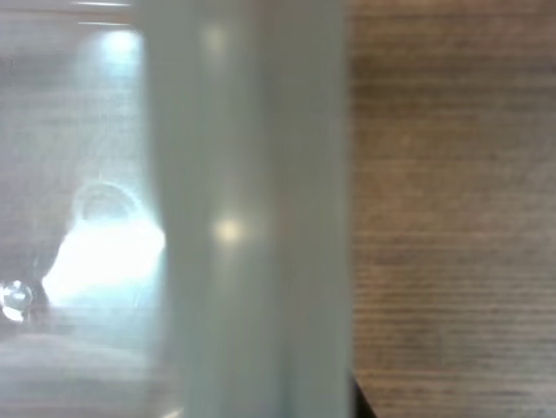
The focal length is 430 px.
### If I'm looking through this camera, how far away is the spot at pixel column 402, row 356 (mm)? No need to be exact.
142

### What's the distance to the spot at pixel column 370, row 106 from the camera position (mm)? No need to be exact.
132

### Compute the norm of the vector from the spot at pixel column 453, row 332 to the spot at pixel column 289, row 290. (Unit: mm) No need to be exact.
57

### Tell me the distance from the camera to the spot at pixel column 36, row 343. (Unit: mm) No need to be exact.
156

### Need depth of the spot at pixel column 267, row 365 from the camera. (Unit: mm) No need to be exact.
145

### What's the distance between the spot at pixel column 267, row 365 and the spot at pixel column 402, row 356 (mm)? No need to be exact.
45

